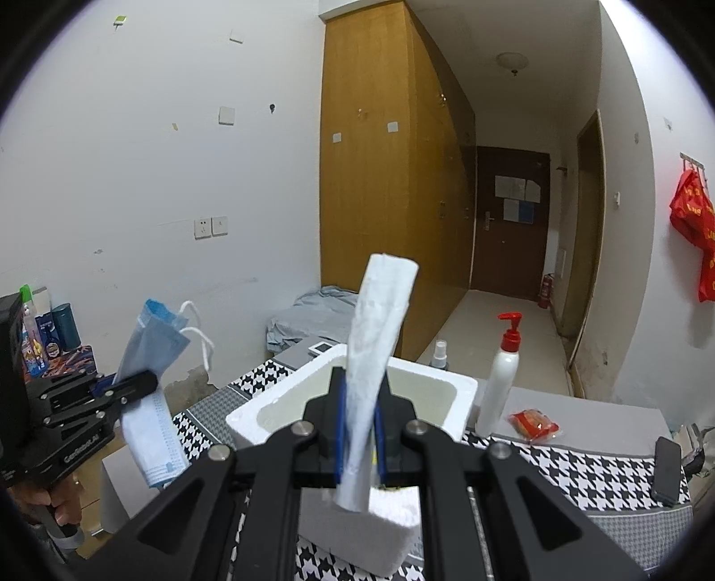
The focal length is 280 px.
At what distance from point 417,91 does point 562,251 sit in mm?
2577

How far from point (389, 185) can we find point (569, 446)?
1382 millimetres

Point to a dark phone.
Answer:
(666,469)

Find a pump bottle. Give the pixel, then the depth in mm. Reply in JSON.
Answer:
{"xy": [501, 380], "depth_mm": 330}

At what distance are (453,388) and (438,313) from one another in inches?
85.66

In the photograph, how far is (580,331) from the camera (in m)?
1.57

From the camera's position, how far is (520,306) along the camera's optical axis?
3060 millimetres

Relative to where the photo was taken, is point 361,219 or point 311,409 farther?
point 361,219

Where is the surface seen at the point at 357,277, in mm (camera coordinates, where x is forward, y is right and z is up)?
(1646, -1, 162)

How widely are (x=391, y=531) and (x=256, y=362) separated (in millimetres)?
1432

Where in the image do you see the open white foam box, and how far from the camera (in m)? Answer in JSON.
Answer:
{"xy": [465, 389], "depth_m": 0.242}

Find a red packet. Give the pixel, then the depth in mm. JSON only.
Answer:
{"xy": [534, 425], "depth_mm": 343}

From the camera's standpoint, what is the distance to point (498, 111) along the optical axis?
2.69 meters

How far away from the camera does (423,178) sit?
4.819ft

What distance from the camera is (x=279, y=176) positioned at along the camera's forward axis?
129.9cm

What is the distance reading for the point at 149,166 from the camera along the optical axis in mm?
719

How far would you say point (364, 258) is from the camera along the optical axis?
1.58 meters

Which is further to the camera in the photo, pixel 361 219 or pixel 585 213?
pixel 585 213

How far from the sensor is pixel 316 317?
56.02 inches

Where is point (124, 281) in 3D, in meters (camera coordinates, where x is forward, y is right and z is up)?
(0.746, -0.872, 0.086)

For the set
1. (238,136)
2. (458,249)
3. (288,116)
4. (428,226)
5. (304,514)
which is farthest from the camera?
(458,249)

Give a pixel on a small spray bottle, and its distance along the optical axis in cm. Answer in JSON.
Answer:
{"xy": [440, 353], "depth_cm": 40.8}
